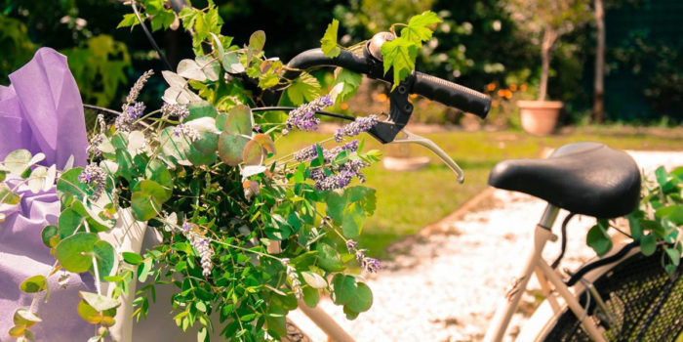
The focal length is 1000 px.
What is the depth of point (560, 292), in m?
1.84
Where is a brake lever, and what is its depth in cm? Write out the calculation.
Pixel: (434, 149)
Edges: (402, 131), (463, 172)
Size in pixels = sqrt((463 - 402)**2 + (172 - 131)**2) = 73 px
Actual size ~ 10.2 cm
Distance from the camera = focal length * actual size / size in pixels = 1000 * 10.2 / 73 = 139.7 cm
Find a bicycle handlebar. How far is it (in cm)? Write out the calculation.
Pixel: (419, 86)
Edges: (298, 55), (489, 104)
Size in pixels = sqrt((489 - 298)**2 + (104 - 55)**2) = 197 px
Actual size ~ 27.5 cm
Distance from the camera = focal length * actual size / size in pixels = 1000 * 27.5 / 197 = 139.6 cm
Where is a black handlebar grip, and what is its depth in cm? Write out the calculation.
Pixel: (452, 94)
Edges: (415, 80), (490, 107)
Size in pixels = sqrt((490 - 415)**2 + (107 - 80)**2) = 80 px
Actual size ~ 11.2 cm
Distance from the camera = focal length * actual size / size in pixels = 1000 * 11.2 / 80 = 140.0 cm
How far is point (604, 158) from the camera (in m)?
1.79
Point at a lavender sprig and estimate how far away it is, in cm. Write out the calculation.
Pixel: (326, 152)
Edges: (294, 157), (357, 147)
Size in pixels = sqrt((357 - 294)**2 + (157 - 147)**2) = 64 px
Actual size ~ 7.9 cm
Distance from the camera = focal length * actual size / size in pixels = 1000 * 7.9 / 64 = 123.4 cm
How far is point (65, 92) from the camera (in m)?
1.22
